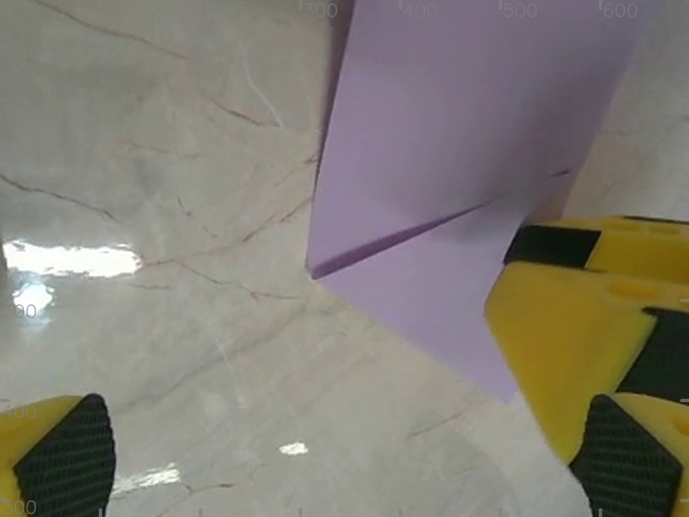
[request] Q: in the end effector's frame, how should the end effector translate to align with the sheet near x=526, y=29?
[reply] 4.2 centimeters right, 3.2 centimeters up
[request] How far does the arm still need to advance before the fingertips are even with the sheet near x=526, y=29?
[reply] Approx. 8.7 centimeters
